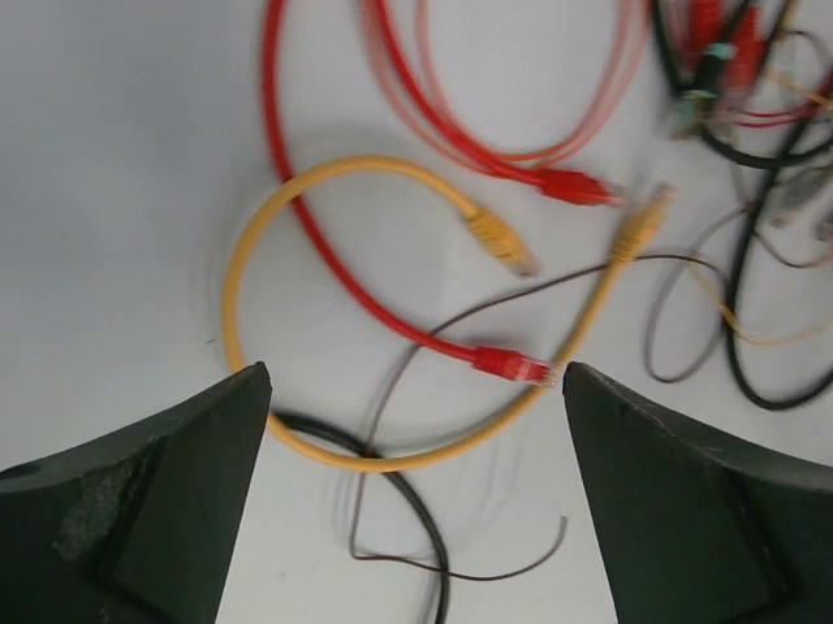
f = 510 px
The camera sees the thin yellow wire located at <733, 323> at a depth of 30.8 centimeters.
